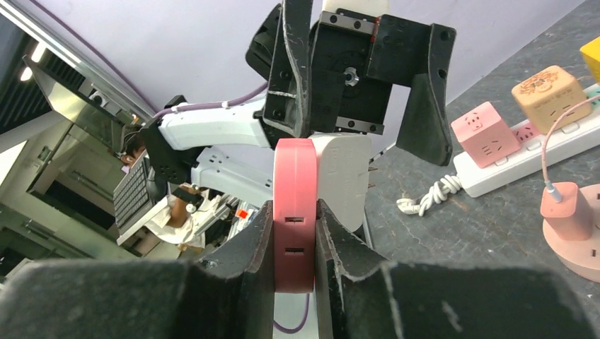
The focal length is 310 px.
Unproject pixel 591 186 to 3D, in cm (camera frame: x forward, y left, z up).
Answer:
(32.3, -31.2, -1.7)

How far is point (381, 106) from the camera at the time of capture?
0.892ft

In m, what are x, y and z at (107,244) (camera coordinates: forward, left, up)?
(4.549, 2.866, -1.114)

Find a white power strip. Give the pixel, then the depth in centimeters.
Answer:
[524,159], 40.4 centimeters

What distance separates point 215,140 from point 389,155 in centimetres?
42.6

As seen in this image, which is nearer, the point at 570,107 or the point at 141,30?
the point at 570,107

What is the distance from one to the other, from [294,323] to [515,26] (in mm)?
764

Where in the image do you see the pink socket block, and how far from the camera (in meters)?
[293, 177], 0.116 meters

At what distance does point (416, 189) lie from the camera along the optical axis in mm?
568

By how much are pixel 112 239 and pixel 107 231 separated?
13.8 cm

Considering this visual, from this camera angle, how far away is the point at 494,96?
575 mm

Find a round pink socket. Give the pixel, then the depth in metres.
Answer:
(584, 256), 0.289 metres

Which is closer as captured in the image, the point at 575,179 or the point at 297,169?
the point at 297,169

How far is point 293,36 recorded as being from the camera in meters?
0.211

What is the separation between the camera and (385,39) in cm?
24.2

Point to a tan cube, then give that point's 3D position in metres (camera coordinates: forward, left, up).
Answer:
(554, 95), at (0.367, -0.310, 0.091)

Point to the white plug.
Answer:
(343, 177)

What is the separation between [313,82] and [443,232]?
0.342 m

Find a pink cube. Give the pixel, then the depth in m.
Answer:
(487, 130), 0.408 m

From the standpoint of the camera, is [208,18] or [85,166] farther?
[85,166]

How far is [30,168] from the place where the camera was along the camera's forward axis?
4.196 meters

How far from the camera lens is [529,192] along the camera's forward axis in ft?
1.318

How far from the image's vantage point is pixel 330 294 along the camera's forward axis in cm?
6.7
